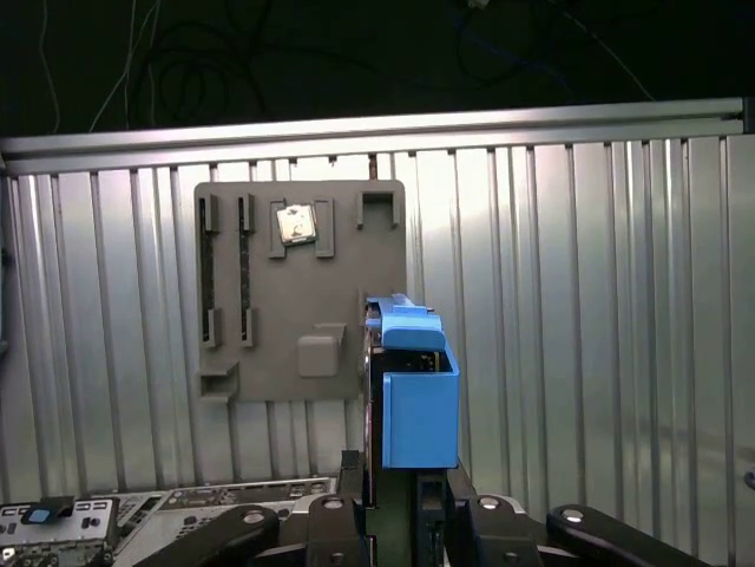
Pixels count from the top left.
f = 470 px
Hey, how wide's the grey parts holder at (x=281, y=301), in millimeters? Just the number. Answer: 199
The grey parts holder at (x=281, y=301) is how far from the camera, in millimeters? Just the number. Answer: 463
